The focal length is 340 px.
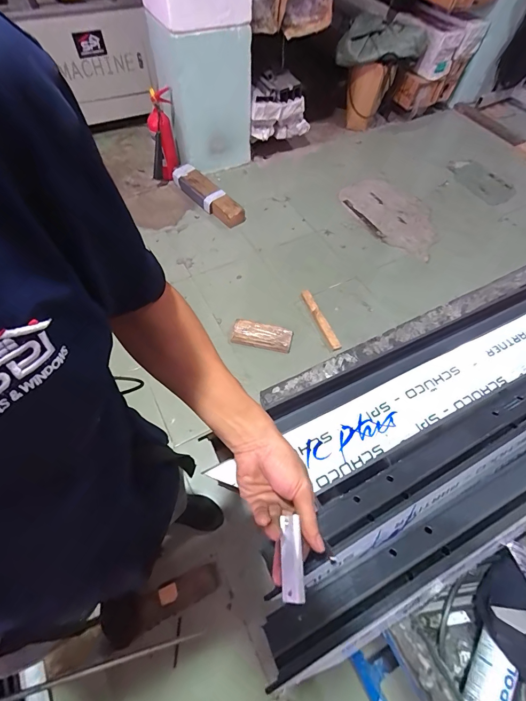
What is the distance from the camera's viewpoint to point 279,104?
2.16 m

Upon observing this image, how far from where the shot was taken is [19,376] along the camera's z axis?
0.604 ft

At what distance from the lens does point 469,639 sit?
21.47 inches

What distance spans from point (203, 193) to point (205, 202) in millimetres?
69

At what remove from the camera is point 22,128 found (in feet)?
0.51

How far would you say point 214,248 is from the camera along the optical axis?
202.1 centimetres

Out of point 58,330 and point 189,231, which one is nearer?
point 58,330

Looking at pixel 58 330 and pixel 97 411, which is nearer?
pixel 58 330

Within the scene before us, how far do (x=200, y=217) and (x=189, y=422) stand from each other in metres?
1.30

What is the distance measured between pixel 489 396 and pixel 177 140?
7.700ft

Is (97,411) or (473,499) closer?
(97,411)

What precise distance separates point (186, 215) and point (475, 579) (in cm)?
207.7

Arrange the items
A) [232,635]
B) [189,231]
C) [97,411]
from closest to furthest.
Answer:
[97,411]
[232,635]
[189,231]

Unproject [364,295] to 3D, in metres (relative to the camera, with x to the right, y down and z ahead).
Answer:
(0.528, -0.287, 1.741)

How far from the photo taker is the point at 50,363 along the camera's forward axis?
198 millimetres

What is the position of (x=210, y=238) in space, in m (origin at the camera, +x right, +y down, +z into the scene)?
(-0.316, -0.679, 2.021)

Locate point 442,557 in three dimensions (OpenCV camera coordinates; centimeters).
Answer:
(23.1, 26.4, 44.6)

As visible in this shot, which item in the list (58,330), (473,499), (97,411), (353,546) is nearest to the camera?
(58,330)

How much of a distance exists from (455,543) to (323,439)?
0.21 m

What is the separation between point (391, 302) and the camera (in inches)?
68.25

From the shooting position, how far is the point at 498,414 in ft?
1.82

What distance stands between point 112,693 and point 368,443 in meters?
1.18

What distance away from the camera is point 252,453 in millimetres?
394
